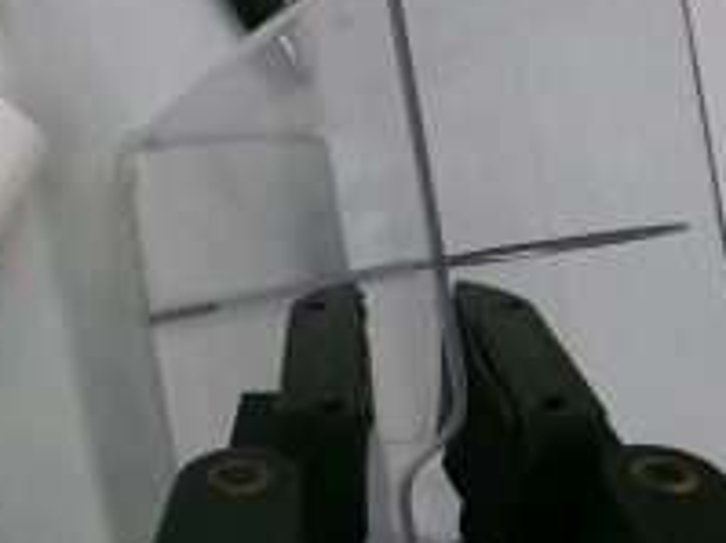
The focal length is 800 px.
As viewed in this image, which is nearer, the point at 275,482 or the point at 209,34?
the point at 275,482

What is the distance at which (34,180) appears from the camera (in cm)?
16.7

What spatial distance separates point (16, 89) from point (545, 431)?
0.459ft

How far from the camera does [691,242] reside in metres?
0.129

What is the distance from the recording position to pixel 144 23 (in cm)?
18.6

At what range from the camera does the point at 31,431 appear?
160 millimetres

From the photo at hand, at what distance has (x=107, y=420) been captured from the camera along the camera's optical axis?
16.9 cm

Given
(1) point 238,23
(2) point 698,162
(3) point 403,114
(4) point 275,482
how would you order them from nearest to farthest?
1. (4) point 275,482
2. (3) point 403,114
3. (2) point 698,162
4. (1) point 238,23

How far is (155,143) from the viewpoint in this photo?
0.556 feet

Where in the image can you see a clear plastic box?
(549, 96)

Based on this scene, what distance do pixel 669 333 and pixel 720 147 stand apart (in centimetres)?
20.8

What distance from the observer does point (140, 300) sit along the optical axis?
0.177 metres

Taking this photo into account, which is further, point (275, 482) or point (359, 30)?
point (359, 30)

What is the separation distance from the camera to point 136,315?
176 mm

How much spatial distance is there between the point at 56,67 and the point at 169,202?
1.59 inches

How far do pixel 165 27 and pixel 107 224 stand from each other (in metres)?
0.050

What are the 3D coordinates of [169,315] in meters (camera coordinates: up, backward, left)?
(-0.010, -0.172, 0.042)

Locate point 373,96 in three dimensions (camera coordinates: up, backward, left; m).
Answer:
(0.022, -0.101, -0.001)
